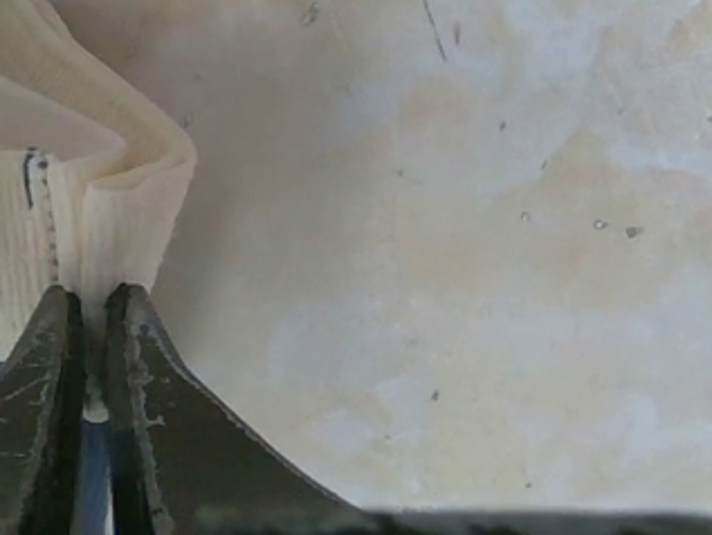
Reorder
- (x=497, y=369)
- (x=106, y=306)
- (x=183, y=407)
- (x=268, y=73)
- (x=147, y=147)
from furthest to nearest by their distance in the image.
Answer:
1. (x=497, y=369)
2. (x=268, y=73)
3. (x=147, y=147)
4. (x=106, y=306)
5. (x=183, y=407)

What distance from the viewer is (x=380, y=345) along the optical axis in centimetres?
20.6

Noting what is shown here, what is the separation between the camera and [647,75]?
0.580 ft

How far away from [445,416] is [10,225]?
0.104 m

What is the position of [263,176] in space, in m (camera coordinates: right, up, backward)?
(-0.018, 0.018, -0.193)

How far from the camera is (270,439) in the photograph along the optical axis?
8.69 inches

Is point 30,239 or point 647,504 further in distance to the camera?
point 647,504

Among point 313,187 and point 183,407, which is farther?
point 313,187

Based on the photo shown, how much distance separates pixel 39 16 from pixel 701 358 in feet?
0.454

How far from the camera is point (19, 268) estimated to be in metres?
0.144

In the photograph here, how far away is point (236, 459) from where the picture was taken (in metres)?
0.085

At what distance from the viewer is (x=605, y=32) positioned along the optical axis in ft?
0.571

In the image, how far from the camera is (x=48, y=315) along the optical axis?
0.121 m

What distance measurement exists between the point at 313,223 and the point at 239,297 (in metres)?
0.024

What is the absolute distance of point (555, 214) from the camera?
7.46 inches

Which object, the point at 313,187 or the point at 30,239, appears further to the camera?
the point at 313,187

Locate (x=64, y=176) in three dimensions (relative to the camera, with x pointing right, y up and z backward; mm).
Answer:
(-43, 13, -138)

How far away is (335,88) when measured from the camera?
184 millimetres

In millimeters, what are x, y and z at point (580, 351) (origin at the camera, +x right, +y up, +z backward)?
(41, -15, -201)

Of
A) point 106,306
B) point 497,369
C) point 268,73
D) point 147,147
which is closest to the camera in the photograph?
point 106,306

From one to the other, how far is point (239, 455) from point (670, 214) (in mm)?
122

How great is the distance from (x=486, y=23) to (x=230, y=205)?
6.0 centimetres
